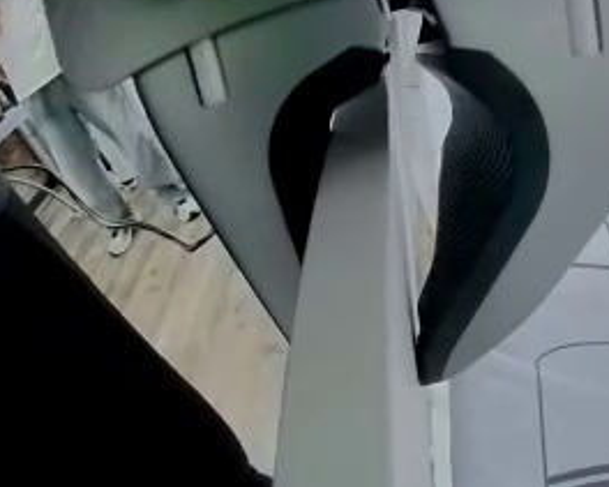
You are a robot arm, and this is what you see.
The surface at (589,183) sits 59 millimetres from the camera.
Of the surface at (351,116) and the surface at (257,181), the camera is farther from the surface at (351,116).
As the crow flies, the surface at (114,190) to the surface at (568,294) is 1824 millimetres.
The segment joining the surface at (494,178) and the surface at (351,116) has a length of 60 millimetres.
From the lens, the surface at (194,213) is about 1726 millimetres away.
